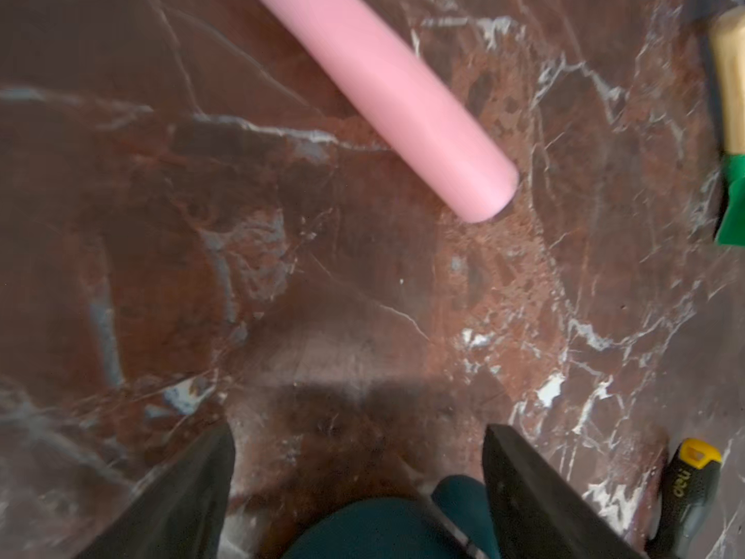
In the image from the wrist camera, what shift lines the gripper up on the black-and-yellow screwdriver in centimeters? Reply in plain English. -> The move is 23.1 centimetres right and 15.4 centimetres down.
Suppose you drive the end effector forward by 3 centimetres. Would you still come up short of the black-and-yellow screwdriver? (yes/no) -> Yes
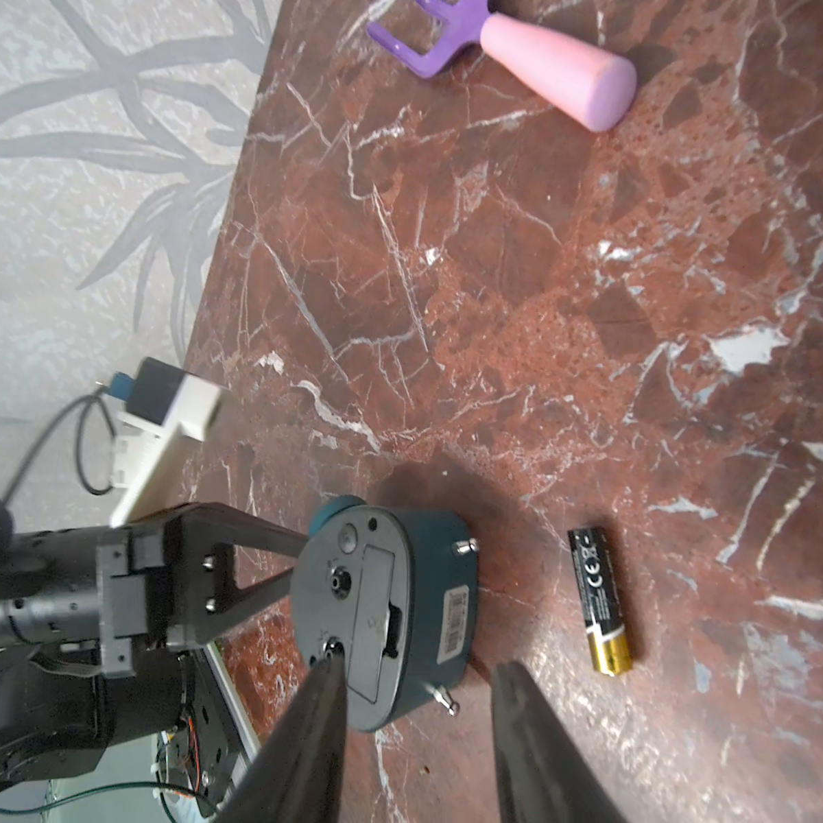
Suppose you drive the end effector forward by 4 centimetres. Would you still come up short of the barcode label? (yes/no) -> Yes
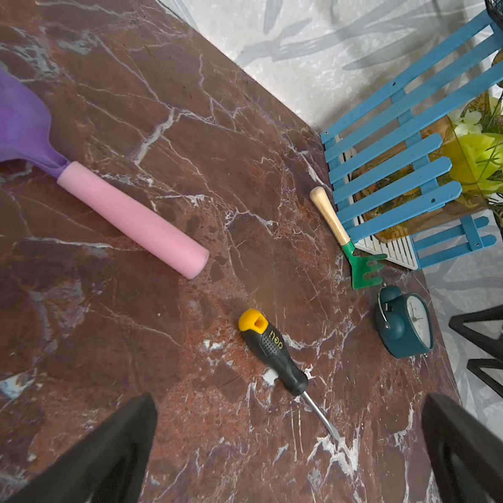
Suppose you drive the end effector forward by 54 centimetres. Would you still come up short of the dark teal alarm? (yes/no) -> No
